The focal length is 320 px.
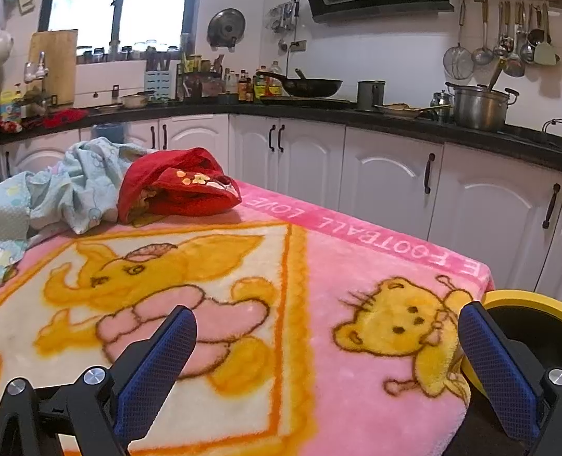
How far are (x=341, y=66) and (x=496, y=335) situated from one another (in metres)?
1.910

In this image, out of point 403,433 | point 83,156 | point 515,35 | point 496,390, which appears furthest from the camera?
point 515,35

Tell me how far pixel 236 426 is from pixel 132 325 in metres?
0.162

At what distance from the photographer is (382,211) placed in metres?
1.081

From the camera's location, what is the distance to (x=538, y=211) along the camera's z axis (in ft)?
2.134

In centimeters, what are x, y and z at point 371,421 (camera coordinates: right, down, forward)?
(6.3, 14.6, 20.2)

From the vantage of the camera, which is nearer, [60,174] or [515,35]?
[60,174]

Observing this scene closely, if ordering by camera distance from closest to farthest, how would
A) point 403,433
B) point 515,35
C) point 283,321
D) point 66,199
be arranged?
point 403,433
point 283,321
point 66,199
point 515,35

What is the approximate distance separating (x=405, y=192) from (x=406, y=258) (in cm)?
60.7

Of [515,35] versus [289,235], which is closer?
[289,235]

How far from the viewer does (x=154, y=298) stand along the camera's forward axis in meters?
0.345

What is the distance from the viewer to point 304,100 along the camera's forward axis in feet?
4.508

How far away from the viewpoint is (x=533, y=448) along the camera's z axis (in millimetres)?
38

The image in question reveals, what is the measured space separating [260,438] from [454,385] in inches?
7.20

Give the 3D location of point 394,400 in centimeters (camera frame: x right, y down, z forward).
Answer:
(8.7, 14.0, 22.0)

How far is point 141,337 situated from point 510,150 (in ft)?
2.916

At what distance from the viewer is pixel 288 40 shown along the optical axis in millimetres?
1977

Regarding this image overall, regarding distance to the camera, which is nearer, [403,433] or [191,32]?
[403,433]

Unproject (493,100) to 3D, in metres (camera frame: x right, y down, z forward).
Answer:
(0.761, -0.471, 0.914)

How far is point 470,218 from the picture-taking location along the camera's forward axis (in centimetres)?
82.4

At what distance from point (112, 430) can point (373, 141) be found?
3.613 feet

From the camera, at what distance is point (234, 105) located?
5.363 feet

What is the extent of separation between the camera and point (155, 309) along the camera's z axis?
326 mm
